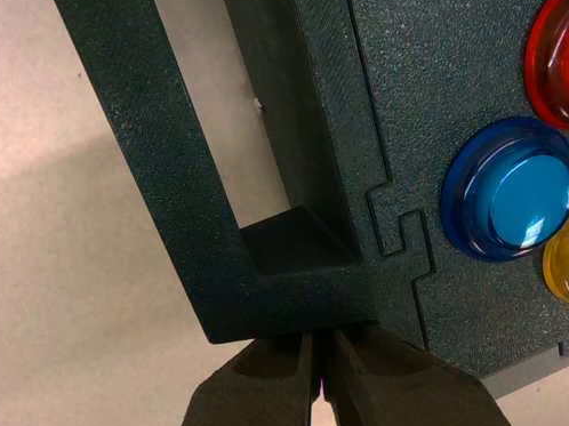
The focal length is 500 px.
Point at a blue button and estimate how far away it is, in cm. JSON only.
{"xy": [512, 175], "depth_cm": 10.8}
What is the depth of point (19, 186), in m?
0.17
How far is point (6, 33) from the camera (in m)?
0.16
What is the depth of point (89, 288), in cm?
19.1
